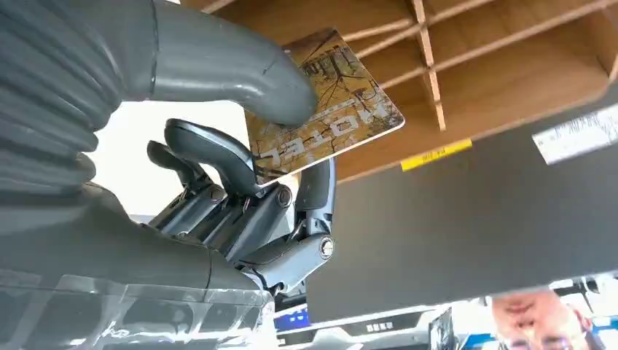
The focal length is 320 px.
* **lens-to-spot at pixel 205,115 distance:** 33.1 centimetres
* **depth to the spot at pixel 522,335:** 66.7 centimetres
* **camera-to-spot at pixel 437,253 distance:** 29.4 centimetres
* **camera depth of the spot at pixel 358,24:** 15.7 centimetres
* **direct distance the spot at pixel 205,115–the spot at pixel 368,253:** 22.5 centimetres
